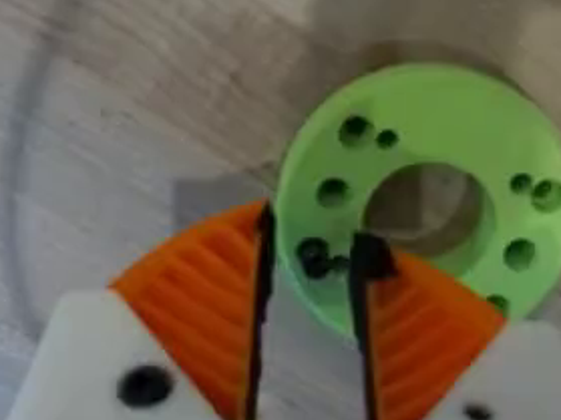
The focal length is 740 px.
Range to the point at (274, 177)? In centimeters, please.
~22.7 centimeters
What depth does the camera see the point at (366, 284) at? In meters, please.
~0.179 meters
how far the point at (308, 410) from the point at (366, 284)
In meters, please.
~0.093 meters
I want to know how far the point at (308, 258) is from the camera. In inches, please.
~8.0 inches
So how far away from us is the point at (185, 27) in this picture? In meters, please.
~0.214 meters
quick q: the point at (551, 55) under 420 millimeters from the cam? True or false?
true
